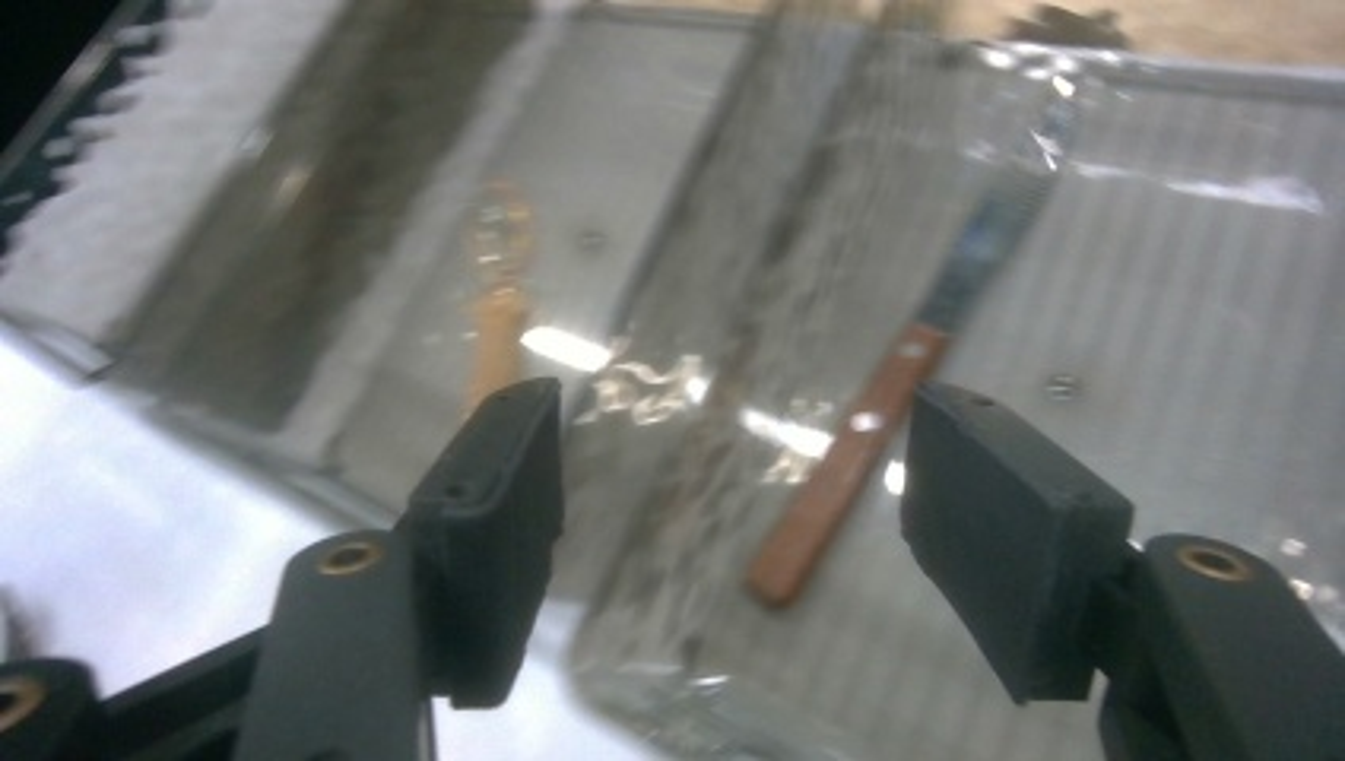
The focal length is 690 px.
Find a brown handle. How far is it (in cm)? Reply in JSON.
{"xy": [791, 550], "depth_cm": 20.7}
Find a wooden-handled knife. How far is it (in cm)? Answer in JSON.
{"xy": [1000, 220], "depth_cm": 23.6}
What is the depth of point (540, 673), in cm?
23.1
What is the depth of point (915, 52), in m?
0.270
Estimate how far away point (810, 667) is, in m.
0.205
